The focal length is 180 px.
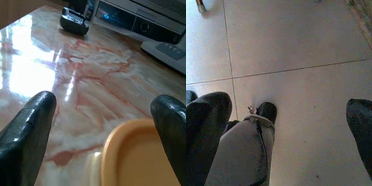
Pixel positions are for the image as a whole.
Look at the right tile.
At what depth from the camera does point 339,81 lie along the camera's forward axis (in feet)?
2.120

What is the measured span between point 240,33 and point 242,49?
0.060 metres

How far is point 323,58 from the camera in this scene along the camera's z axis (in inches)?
25.36

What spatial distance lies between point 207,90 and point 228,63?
0.124m

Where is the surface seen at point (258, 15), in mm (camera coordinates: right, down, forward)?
(-74, -275, 635)

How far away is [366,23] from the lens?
2.133 feet

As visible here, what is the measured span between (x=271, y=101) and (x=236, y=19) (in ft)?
1.044

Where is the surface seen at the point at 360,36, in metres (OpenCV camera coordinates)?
(0.297, -0.203, 0.654)

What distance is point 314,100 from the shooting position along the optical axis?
644 millimetres

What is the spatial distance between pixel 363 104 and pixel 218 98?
2.72 inches

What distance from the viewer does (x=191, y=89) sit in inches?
25.43

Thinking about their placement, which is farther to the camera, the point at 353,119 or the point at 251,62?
the point at 251,62

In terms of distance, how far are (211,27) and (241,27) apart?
0.358ft

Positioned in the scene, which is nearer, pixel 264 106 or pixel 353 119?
pixel 353 119

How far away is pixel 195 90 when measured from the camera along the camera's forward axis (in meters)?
0.646

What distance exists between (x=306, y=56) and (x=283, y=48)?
8.6cm

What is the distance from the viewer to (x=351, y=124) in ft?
0.321

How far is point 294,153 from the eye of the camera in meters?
0.652

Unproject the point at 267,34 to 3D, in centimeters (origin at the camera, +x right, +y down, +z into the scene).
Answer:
(-3.9, -20.9, 63.7)

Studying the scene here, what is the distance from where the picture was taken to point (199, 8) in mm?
619
